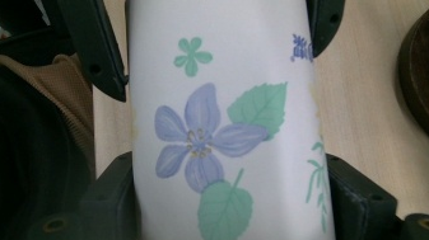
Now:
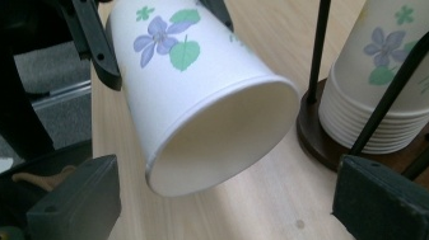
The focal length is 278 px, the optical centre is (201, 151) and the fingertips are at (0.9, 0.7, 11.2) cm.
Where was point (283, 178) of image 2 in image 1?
[360, 140]
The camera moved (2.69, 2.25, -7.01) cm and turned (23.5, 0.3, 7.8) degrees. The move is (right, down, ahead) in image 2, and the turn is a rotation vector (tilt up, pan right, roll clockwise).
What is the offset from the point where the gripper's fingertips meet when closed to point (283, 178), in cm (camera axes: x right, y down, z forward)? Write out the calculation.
Same point in image 1: (360, 140)
Lens distortion: small
Without the rotation = (360, 140) rotated by (-23.5, -0.3, -7.8) degrees = (372, 235)
Parallax in x = 372 - 283 = 89 px
Pixels from centre = 372 - 201 = 171 px
Depth = (focal length * move right - pixels from centre * move ahead) / parallax = (278 * 2.69 - 171 * (-7.01)) / 89 = (747.82 - (-1198.71)) / 89 = 1946.53 / 89 = 21.9 cm
Right of the camera = (x - centre x) * depth / focal length = (283 - 201) * 21.9 / 278 = 6.5 cm
Down from the camera = (y - centre y) * depth / focal length = (178 - 151) * 21.9 / 278 = 2.1 cm
From the fingertips = (right, down, depth) - fingertips = (6.5, 2.1, 21.9) - (0.9, 0.7, 11.2) = (5.6, 1.4, 10.7) cm
If I closed now, would that point be between the fingertips? no
